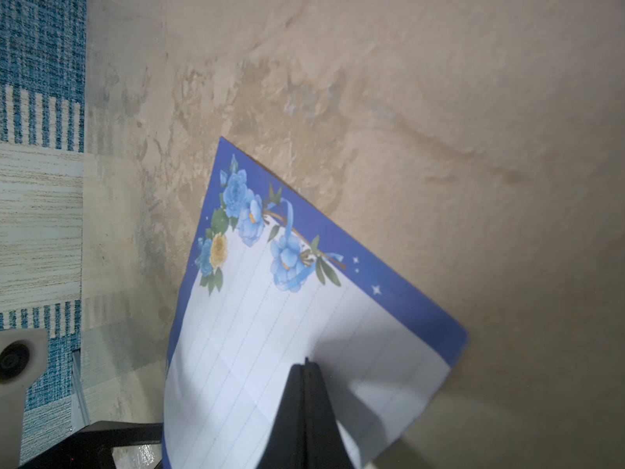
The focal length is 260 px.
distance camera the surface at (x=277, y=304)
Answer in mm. 107 millimetres
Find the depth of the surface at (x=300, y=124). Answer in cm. 9.8 centimetres
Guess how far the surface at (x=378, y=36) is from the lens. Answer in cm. 7.7 centimetres
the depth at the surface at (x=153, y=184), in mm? 194 millimetres
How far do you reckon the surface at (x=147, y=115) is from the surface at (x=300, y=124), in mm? 161 millimetres
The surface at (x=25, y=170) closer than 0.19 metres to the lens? nope
